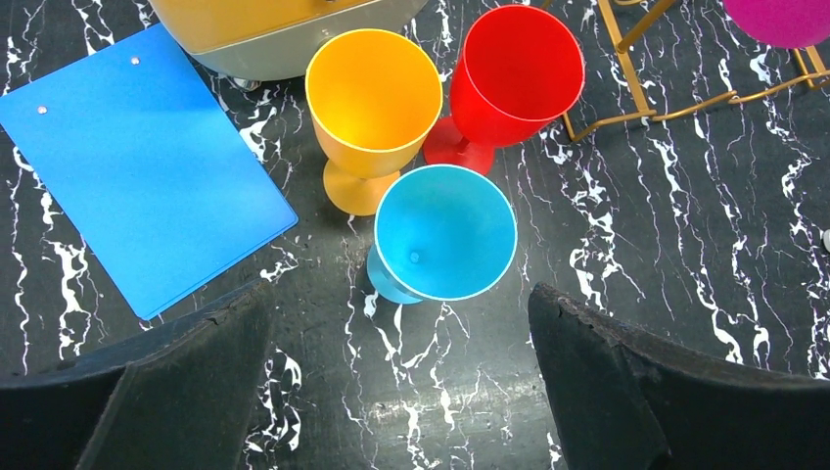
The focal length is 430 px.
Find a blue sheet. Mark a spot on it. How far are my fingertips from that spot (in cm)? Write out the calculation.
Where the fingertips would meet: at (400, 289), depth ~ 14.9 cm
Blue sheet: at (154, 176), depth ~ 37.9 cm
Ahead = object depth - fingertip depth = 37.9 - 14.9 = 23.0 cm
Right of the fingertips ~ -22.7 cm
Down from the fingertips ~ -7.4 cm
Total distance = sqrt(ahead**2 + right**2 + down**2) = sqrt(23.0**2 + (-22.7)**2 + (-7.4)**2) = 33.2 cm
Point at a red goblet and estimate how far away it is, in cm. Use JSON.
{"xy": [517, 85], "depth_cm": 33.7}
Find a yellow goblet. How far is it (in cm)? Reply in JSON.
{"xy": [373, 80], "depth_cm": 30.2}
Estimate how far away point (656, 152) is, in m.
0.47
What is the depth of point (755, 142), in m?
0.49
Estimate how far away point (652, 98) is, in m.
0.48
